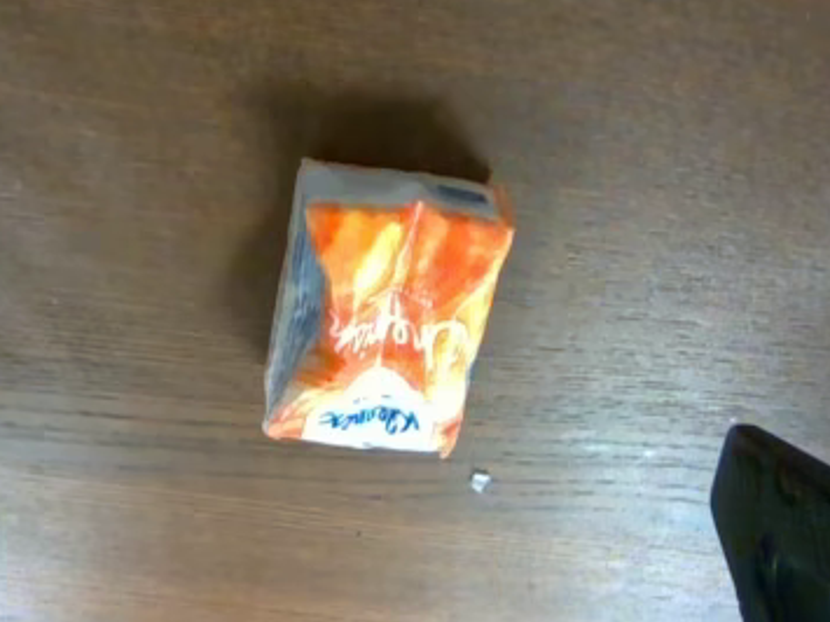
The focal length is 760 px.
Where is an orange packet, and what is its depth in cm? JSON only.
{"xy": [398, 249], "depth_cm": 17.5}
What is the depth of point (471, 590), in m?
0.265
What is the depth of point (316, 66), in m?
0.186
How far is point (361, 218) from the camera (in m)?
0.173
